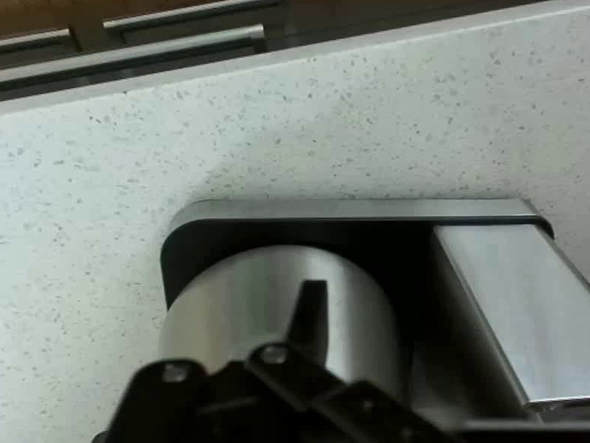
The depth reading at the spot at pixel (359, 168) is 14.0in.
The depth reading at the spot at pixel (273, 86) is 12.8in.
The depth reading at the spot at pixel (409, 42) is 12.4in.
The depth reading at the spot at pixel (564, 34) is 12.4in.
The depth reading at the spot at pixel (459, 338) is 11.4in.
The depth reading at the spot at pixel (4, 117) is 13.0in.
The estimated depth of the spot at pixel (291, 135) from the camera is 13.4in.
